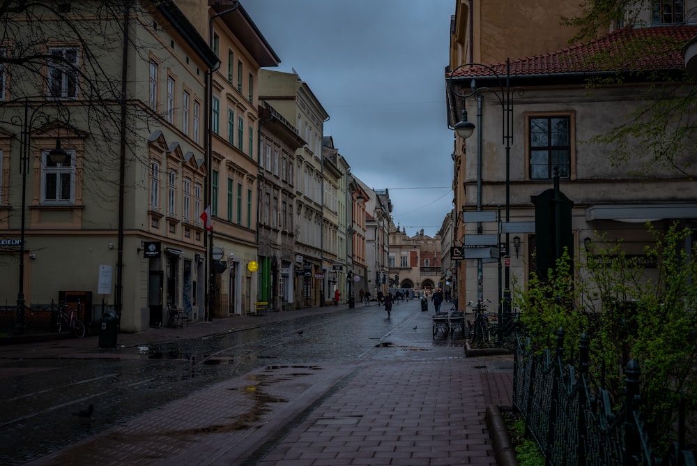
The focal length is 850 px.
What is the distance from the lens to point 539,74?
26.3 meters

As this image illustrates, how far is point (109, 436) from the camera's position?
8812 mm

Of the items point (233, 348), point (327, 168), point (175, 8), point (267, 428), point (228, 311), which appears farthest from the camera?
point (327, 168)

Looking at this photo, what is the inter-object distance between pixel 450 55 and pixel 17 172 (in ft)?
121

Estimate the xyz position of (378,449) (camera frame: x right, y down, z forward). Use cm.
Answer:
(27, 198, 772)

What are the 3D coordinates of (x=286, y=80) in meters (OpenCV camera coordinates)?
(-4.25, -10.49, 58.19)

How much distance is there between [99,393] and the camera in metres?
12.5

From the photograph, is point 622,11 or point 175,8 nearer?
point 622,11

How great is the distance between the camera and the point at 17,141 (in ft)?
92.3

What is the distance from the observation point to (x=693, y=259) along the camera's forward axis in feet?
18.3

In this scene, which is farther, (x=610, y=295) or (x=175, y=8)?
(x=175, y=8)

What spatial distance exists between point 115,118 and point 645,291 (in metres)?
10.5

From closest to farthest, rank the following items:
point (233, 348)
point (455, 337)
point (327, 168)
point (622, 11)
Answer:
point (622, 11) → point (233, 348) → point (455, 337) → point (327, 168)

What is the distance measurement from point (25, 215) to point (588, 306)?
25.2 meters

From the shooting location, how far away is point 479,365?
1625cm

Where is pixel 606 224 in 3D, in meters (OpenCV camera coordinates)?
(7.97, -0.25, 26.14)

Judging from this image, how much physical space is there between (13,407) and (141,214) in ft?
58.5

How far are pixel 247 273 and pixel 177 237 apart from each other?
12.6m

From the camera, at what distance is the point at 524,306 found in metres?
6.90

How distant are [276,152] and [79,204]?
82.2ft

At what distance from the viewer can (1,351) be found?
66.3ft

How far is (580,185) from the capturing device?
2652 cm

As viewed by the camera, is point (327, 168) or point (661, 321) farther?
point (327, 168)
